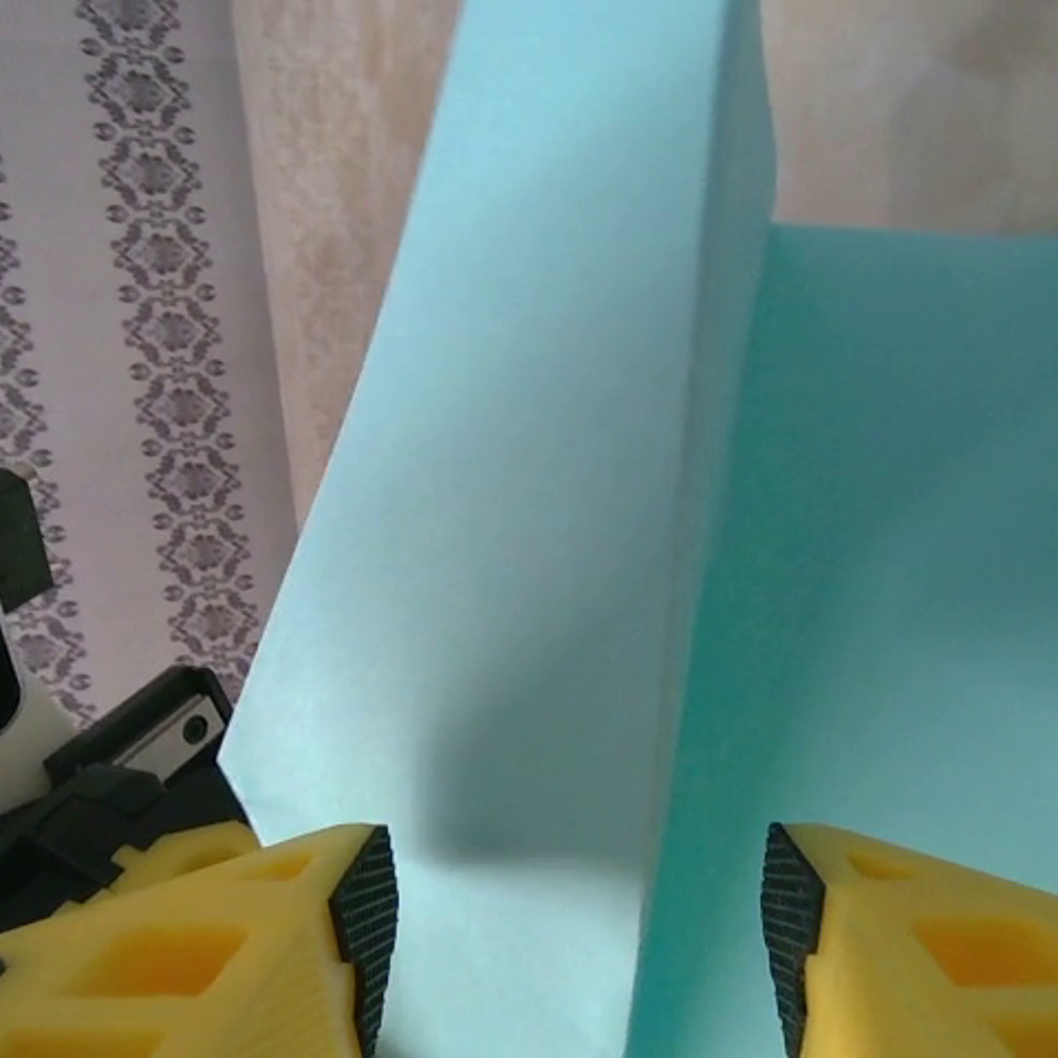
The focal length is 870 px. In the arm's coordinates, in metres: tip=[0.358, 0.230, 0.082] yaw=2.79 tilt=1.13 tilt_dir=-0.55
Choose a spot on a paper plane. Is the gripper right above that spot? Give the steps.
Paper plane: pixel (929, 552)
Going straight down, the gripper lands at: (1017, 730)
Error right in the picture ~ -0.017 m
Error up in the picture ~ 0.023 m
Picture right, in the arm's axes = (cos(yaw), sin(yaw)) = (cos(2.79), sin(2.79)) = (-0.939, 0.344)
Picture up, in the arm's axes = (-sin(yaw), cos(yaw)) = (-0.344, -0.939)
Move = error right * picture right + error up * picture up = -0.017 * (-0.939, 0.344) + 0.023 * (-0.344, -0.939) = (0.008, -0.027) m
New position = tip + move = (0.358, 0.230) + (0.008, -0.027) = (0.366, 0.203) m
Length of the move = sqrt(0.008**2 + (-0.027)**2) = 0.028 m
Lined up (within 0.02 m)? 0.028 >= 0.02, so no
